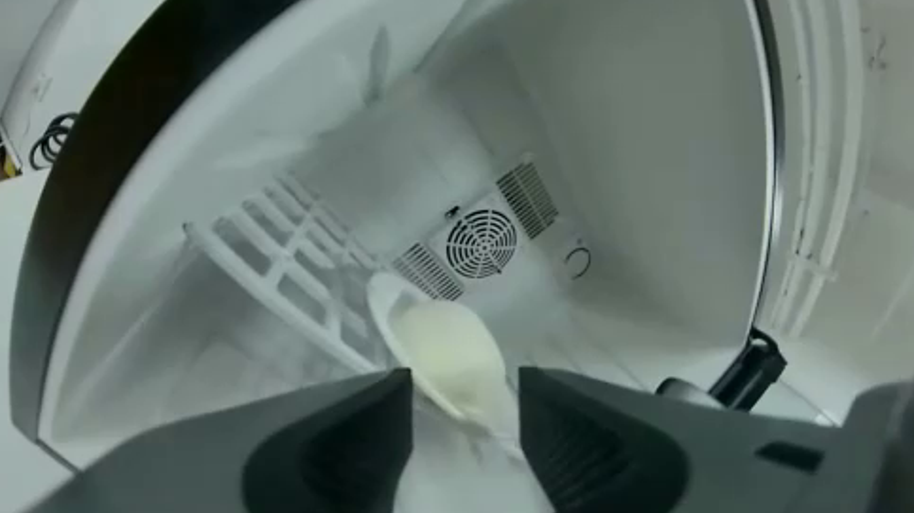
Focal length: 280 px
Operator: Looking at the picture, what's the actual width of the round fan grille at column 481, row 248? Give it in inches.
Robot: 3.2
